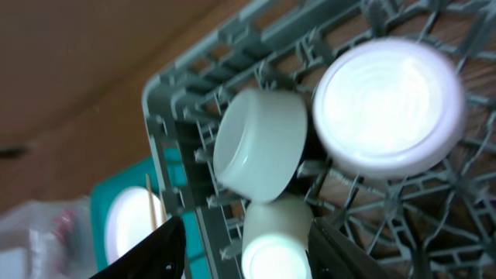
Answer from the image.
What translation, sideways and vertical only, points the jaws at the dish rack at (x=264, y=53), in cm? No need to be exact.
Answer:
2cm to the right, 4cm up
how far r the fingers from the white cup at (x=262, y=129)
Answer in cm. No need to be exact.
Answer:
12cm
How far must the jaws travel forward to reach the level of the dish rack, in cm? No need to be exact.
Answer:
26cm
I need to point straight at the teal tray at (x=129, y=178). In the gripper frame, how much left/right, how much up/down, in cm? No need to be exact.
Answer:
22cm to the left, 20cm down
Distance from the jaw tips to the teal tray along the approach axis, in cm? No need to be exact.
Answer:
33cm
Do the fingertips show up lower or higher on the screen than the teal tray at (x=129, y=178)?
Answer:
lower
